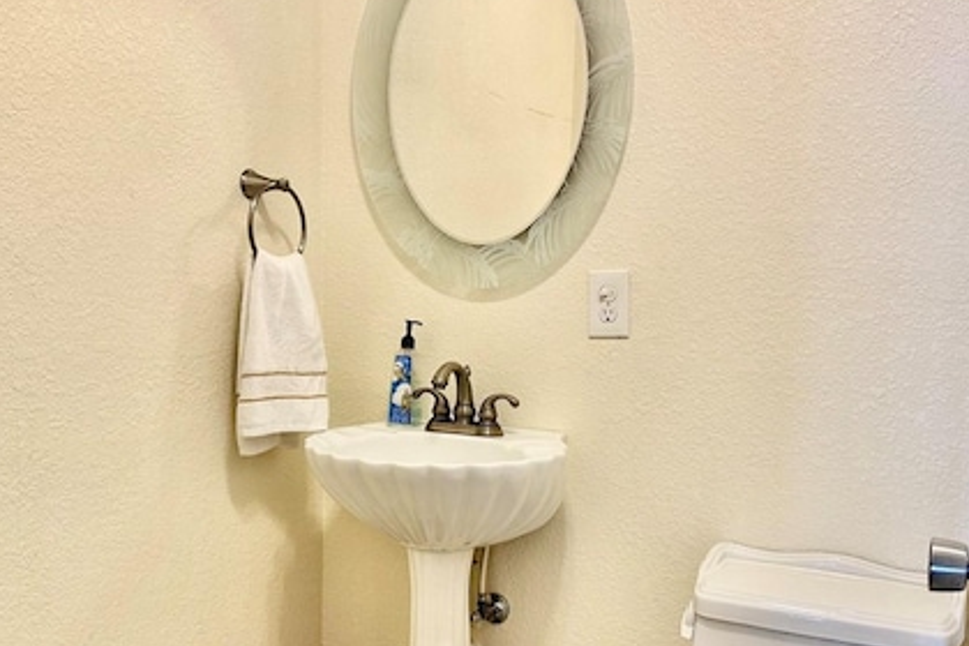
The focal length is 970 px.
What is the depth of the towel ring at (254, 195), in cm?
185.9
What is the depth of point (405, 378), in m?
1.982
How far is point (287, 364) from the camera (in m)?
1.845
